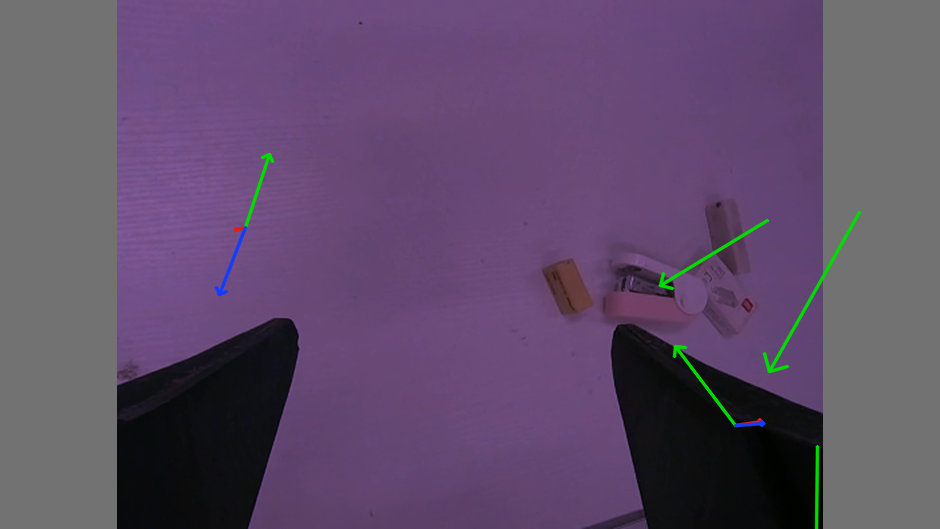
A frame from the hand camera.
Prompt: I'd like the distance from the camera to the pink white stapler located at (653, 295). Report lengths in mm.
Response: The camera is 331 mm from the pink white stapler located at (653, 295).

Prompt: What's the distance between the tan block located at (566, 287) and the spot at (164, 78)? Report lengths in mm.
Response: Just about 253 mm.

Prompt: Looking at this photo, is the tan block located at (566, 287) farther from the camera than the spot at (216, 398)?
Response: yep

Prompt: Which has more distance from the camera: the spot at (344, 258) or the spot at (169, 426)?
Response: The spot at (344, 258) is the farther one.

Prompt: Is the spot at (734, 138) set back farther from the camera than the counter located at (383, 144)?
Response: yep

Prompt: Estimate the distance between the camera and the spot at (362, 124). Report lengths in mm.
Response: 309 mm.

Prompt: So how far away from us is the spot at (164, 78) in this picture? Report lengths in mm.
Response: The spot at (164, 78) sits about 278 mm away.

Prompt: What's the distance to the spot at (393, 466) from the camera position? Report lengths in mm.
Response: Depth: 286 mm.

